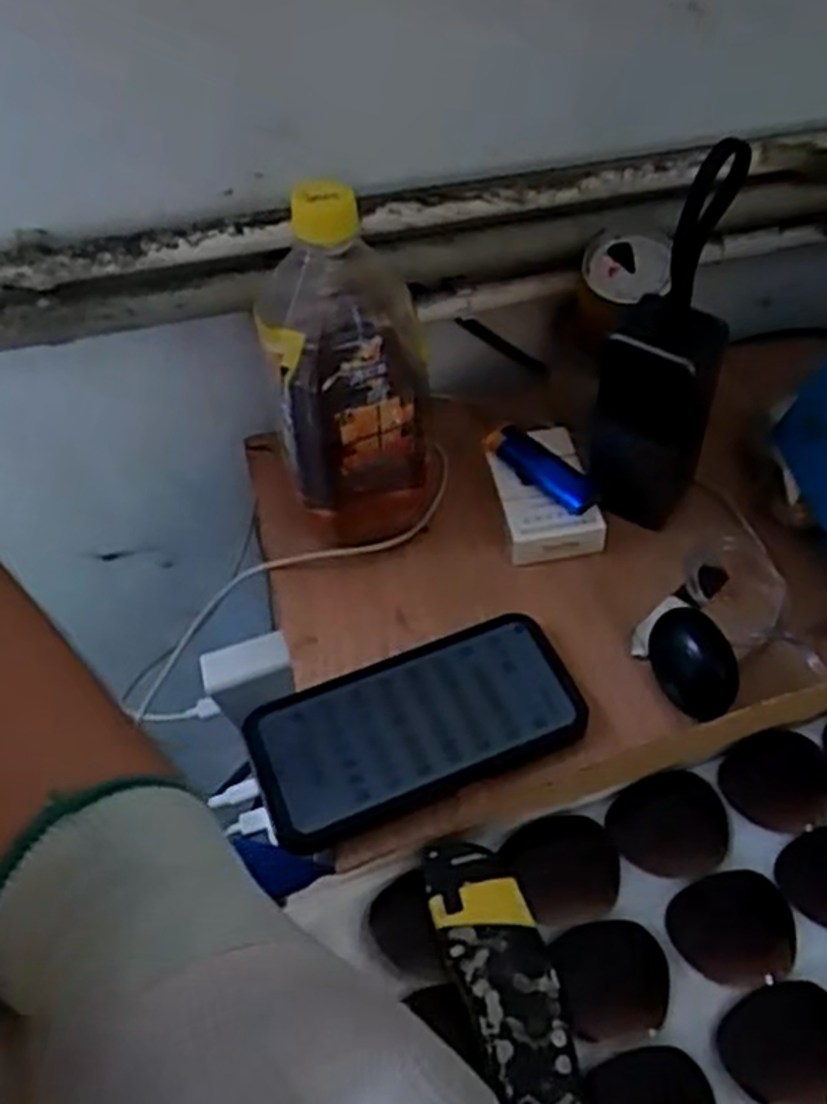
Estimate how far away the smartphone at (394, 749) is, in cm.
50.5
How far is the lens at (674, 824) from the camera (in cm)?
46.1
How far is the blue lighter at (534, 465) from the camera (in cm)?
60.4
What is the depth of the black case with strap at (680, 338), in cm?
55.0
